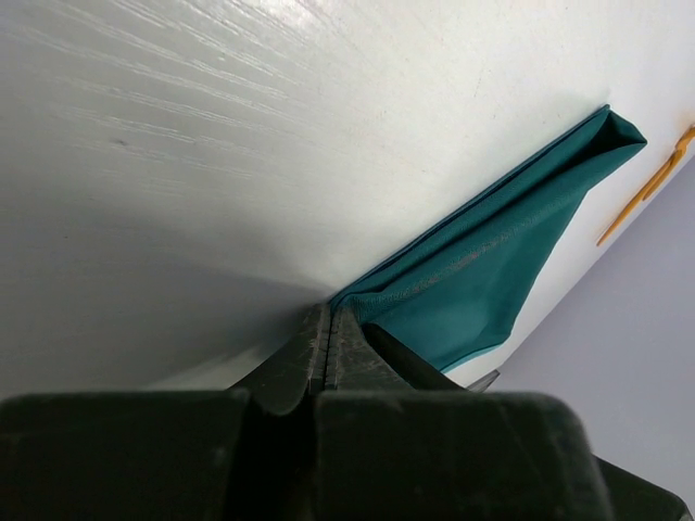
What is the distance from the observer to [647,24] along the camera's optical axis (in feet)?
0.589

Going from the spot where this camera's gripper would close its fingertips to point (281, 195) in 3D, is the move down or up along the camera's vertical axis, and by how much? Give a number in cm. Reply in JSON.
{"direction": "up", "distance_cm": 3.3}

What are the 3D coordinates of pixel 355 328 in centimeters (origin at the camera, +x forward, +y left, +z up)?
(11.7, -0.1, -1.7)

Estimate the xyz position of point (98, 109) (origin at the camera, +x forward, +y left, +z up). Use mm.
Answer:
(61, 37, 23)

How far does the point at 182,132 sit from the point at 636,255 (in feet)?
2.794

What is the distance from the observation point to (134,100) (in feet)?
0.210

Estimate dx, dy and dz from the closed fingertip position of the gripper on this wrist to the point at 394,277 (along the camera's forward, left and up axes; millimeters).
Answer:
(16, -23, 12)

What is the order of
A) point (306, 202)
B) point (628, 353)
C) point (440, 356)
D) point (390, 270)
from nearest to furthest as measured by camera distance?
point (306, 202) < point (390, 270) < point (440, 356) < point (628, 353)

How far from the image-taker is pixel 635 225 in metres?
0.738

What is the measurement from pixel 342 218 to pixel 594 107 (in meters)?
0.161

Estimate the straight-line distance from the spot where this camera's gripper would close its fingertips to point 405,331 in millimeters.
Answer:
74

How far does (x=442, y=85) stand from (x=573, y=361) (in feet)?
2.690

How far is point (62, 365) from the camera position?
0.089m

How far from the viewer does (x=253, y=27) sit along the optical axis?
0.069 meters

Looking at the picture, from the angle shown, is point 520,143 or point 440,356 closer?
point 520,143

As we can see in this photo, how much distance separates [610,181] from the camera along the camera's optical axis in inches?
13.88

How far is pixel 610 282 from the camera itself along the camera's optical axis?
0.760m

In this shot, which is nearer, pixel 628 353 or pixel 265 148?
pixel 265 148

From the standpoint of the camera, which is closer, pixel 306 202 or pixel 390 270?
pixel 306 202

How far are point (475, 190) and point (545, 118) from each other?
0.042 metres

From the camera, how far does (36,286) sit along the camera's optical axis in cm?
7.3

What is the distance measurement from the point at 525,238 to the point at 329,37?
0.606 ft

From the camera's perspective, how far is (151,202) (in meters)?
0.077

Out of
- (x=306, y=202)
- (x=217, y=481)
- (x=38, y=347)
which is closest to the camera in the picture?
(x=217, y=481)

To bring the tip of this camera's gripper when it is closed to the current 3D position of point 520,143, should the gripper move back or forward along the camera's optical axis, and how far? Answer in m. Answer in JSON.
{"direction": "forward", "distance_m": 0.025}

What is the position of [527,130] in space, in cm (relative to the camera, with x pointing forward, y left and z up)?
(17.0, -7.1, 5.5)

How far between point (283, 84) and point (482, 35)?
6.2 centimetres
